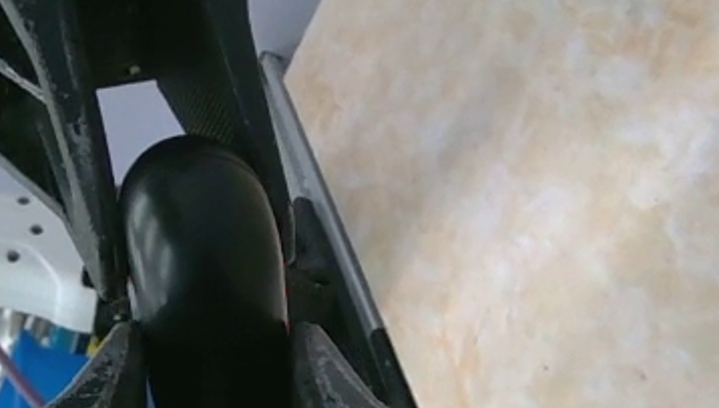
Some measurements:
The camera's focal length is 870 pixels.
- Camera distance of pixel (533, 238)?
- About 15.8 in.
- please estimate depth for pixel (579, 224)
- About 14.9 in.
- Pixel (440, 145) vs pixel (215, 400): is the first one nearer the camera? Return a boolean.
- False
